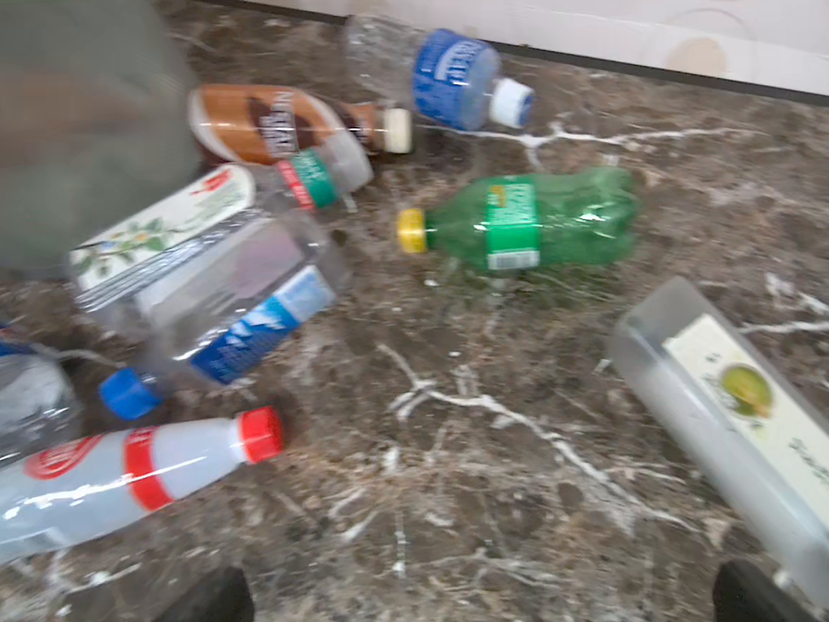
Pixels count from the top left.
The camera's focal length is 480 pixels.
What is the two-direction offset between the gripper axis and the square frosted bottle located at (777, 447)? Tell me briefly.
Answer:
Go 14.9 cm right and 7.6 cm down.
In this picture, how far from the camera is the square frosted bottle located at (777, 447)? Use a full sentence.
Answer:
The square frosted bottle located at (777, 447) sits 24.0 cm from the camera.
